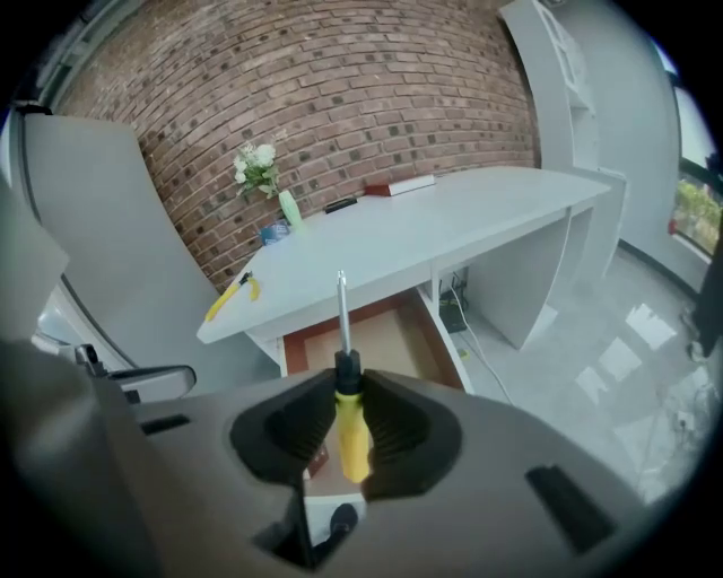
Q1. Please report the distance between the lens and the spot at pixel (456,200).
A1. I'd say 27.7 cm.

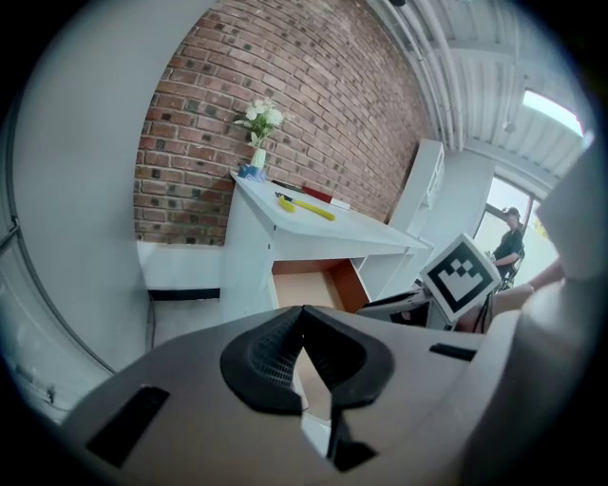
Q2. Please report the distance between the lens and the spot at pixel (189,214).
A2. I'd say 54.9 cm.

